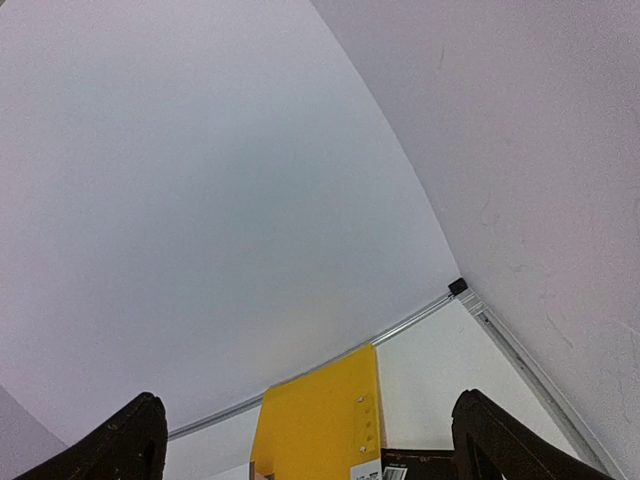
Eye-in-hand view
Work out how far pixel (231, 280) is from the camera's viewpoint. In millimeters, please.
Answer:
550 mm
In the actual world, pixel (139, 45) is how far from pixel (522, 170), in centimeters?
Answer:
51.0 cm
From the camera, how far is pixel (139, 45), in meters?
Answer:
0.409 m
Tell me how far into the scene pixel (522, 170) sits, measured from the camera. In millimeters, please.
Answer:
203 mm
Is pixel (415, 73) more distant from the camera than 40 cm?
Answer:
nope
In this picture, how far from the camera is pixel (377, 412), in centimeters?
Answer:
42.3 cm
